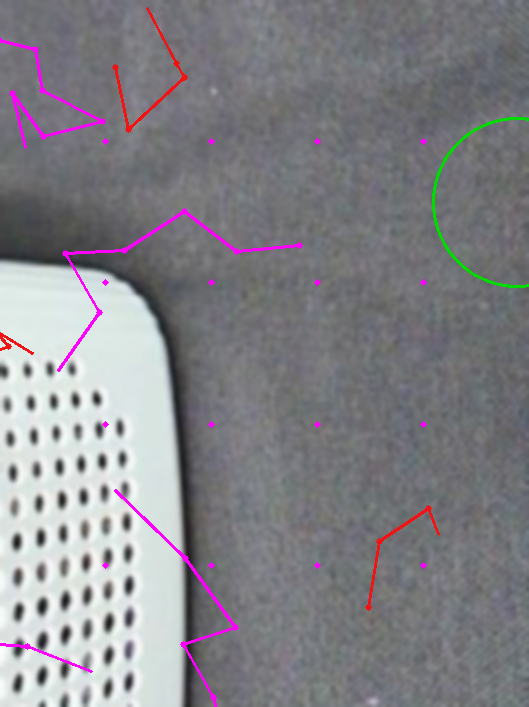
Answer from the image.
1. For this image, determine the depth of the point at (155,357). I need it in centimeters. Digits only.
43.4
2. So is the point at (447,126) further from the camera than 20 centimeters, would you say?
yes
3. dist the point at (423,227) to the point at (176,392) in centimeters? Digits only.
10.8
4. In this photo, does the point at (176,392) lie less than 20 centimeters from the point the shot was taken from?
no
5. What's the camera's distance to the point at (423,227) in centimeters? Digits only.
38.1
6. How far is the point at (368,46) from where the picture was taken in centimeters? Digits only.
39.0
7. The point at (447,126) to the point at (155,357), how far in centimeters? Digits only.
12.5
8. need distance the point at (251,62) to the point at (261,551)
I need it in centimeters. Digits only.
15.6
